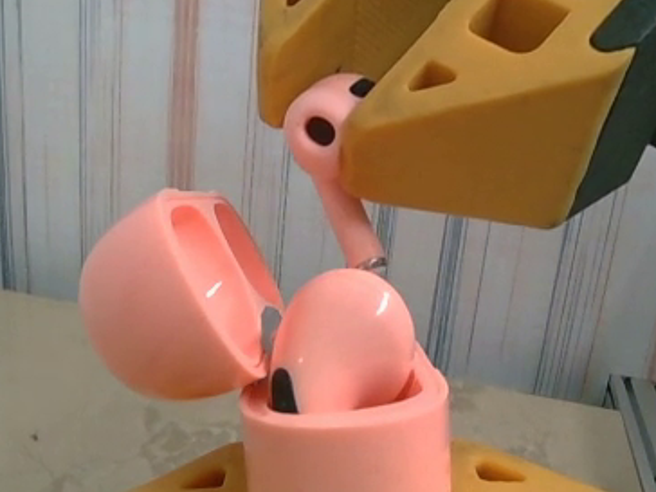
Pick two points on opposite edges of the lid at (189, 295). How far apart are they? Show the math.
True span ≈ 2.1 cm
Opposite edges: (94, 347), (261, 257)
Apparent span = sqrt((261 - 94)^2 + (347 - 257)^2) = 190 px
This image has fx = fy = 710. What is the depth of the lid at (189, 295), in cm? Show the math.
Depth = focal length * true span / apparent span = 710 * 2.1 / 190 = 7.8 cm
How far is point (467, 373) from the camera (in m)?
0.746
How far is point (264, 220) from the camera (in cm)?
75.3
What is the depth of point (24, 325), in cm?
69.3
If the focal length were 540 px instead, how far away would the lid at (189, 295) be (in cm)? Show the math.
Depth = focal length * true span / apparent span = 540 * 2.1 / 190 = 6.0 cm
